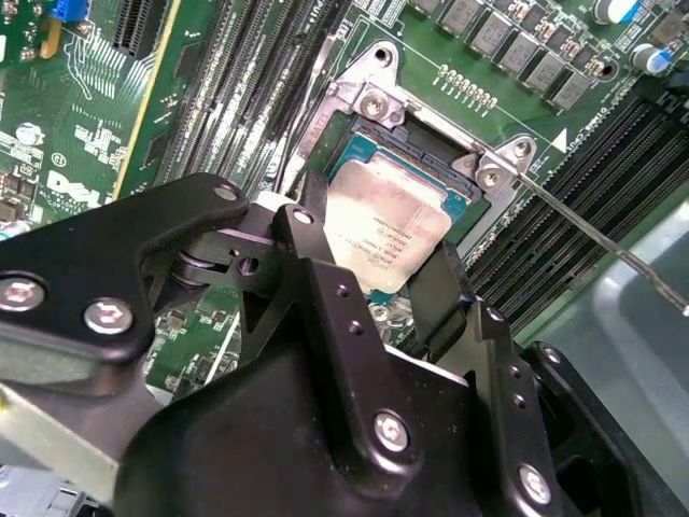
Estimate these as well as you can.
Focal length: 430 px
From the camera's viewpoint, the closer of the spot at pixel (59,94) and the spot at pixel (543,330) is the spot at pixel (59,94).
From where the picture was taken, the spot at pixel (430,333) is about 136 millimetres away.
In this image, the depth of the spot at pixel (687,115) is roughly 125 millimetres.
Relative to the camera, the spot at pixel (290,44) sits at a depth of 129 millimetres.
The z-distance from the camera to the spot at pixel (200,226) is 95 millimetres.
The spot at pixel (155,215) has a depth from the camera of 88 millimetres.
The distance separating the spot at pixel (200,226) and the spot at pixel (155,215) is roughly 10 millimetres.
